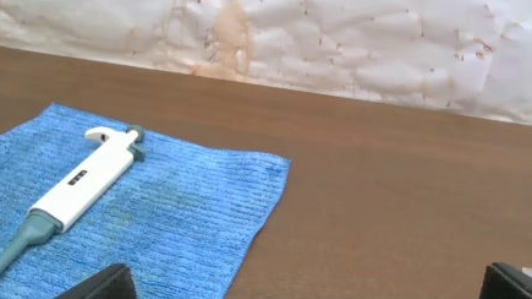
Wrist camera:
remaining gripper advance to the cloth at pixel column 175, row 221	195 mm
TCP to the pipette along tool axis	180 mm
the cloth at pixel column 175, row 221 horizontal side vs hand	left
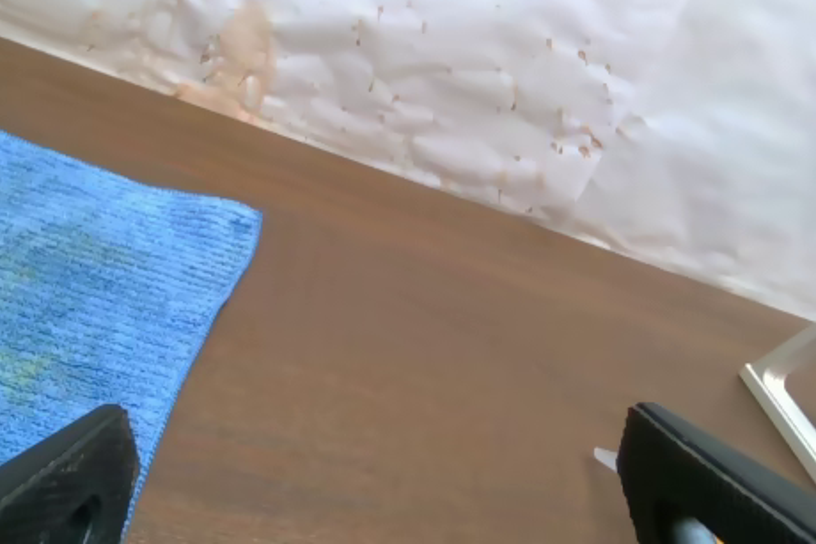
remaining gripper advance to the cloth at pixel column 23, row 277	192 mm
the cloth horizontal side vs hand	left
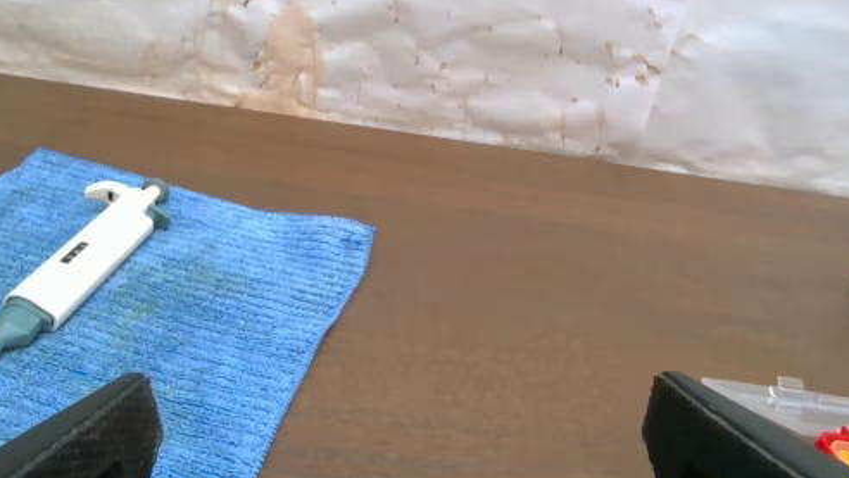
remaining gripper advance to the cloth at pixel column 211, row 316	192 mm
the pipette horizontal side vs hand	left
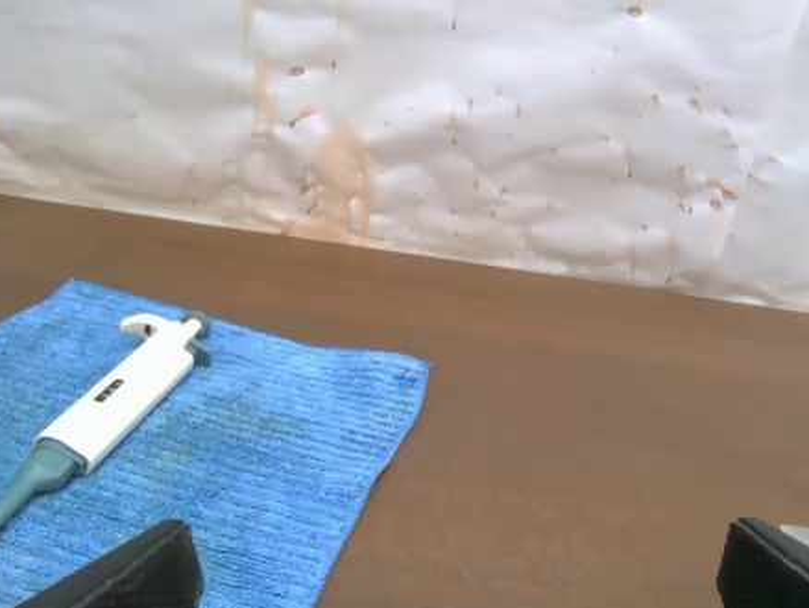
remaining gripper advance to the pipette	178 mm
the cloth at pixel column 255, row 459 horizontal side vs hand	left
